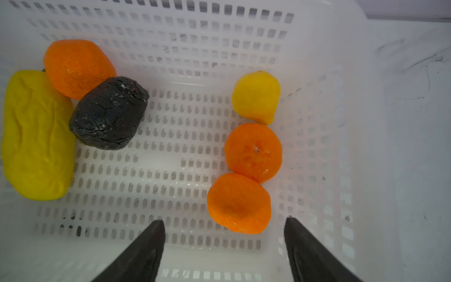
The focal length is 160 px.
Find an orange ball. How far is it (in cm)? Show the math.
Position in the image: (252, 148)
Edge pixels: (227, 139), (281, 163)
Size in pixels = sqrt((281 - 227)**2 + (163 - 139)**2) = 59 px
Real size ~ 5.9 cm
Depth = focal length * real size / size in pixels = 160 * 5.9 / 59 = 16.0 cm
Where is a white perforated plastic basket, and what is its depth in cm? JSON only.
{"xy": [185, 46], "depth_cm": 16.6}
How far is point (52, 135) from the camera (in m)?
0.15
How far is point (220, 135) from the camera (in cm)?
20.0
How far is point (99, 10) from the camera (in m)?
0.14
